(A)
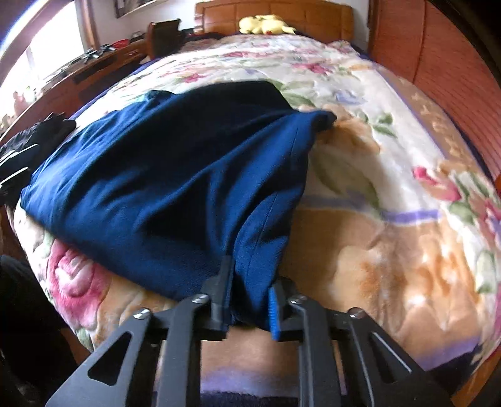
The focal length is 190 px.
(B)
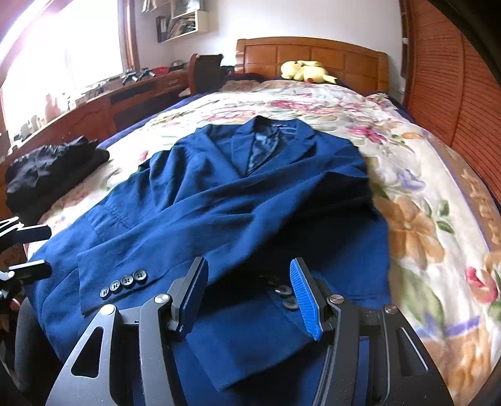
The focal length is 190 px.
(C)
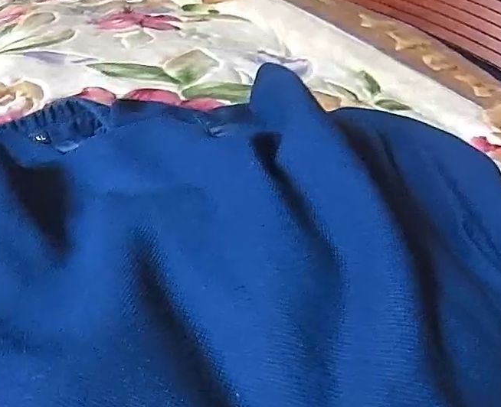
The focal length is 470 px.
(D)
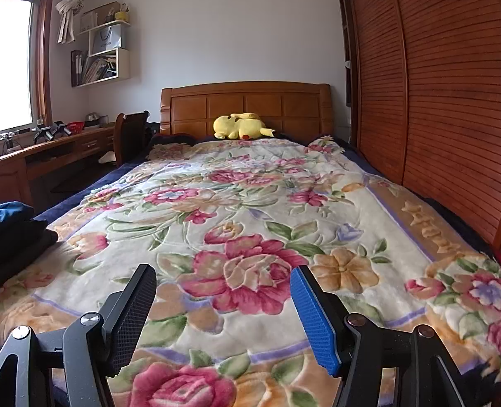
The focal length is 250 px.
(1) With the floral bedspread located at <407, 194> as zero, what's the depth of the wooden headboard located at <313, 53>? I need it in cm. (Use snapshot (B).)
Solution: Around 83.7 centimetres.
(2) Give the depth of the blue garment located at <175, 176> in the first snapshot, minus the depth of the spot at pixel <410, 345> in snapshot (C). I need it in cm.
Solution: 2.5 centimetres.
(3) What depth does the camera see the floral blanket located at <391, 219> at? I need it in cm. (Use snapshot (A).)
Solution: Around 16.7 centimetres.
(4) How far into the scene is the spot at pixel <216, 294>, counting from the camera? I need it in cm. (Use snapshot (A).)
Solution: Around 8.2 centimetres.
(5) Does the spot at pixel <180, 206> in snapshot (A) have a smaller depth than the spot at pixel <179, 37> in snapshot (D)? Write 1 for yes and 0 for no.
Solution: 1
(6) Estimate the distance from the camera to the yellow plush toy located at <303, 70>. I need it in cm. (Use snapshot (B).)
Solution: Around 114.7 centimetres.
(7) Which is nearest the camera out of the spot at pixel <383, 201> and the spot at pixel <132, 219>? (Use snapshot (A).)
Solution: The spot at pixel <132, 219>.
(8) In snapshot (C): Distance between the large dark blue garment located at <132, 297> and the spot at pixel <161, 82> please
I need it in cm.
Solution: Around 33.4 centimetres.
